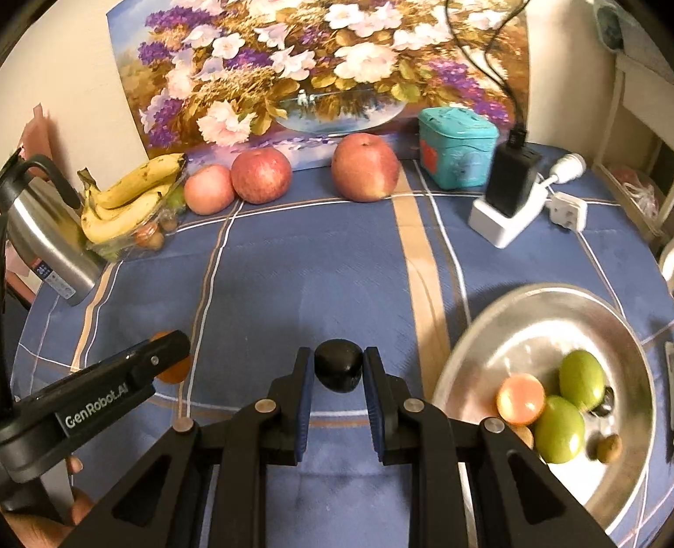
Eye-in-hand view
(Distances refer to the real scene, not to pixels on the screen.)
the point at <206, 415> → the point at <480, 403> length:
212 mm
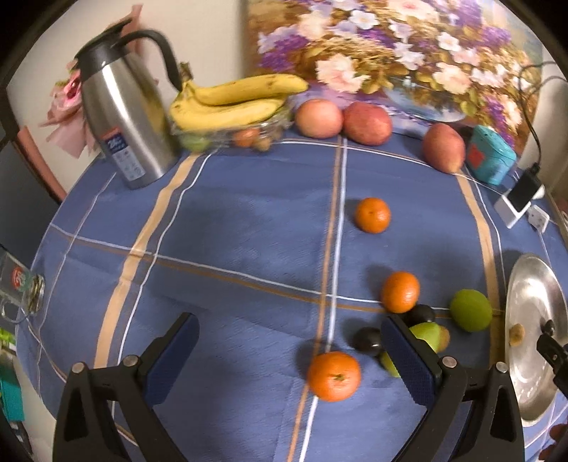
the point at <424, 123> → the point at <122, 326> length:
541 mm
